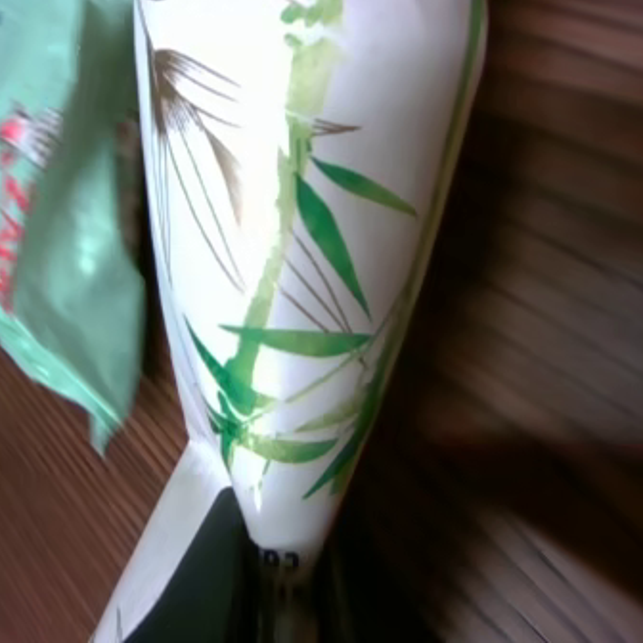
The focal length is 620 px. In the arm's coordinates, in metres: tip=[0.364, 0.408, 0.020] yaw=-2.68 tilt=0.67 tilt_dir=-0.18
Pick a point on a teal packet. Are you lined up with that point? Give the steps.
Teal packet: pixel (27, 276)
Going straight down, the gripper lands at: (365, 473)
Gap right in the picture ≈ -0.062 m
Gap up in the picture ≈ 0.037 m
Picture right, in the arm's axes = (cos(yaw), sin(yaw)) = (cos(-2.68), sin(-2.68)) = (-0.895, -0.445)
Picture up, in the arm's axes = (-sin(yaw), cos(yaw)) = (0.445, -0.895)
Move = gap right × picture right + gap up × picture up = -0.062 × (-0.895, -0.445) + 0.037 × (0.445, -0.895) = (0.072, -0.006) m
Target = tip + move = (0.364, 0.408) + (0.072, -0.006) = (0.436, 0.402) m
Length of the move = √(0.072² + (-0.006)²) = 0.072 m
Lined up (within 0.02 m)? 0.072 ≥ 0.02, so no
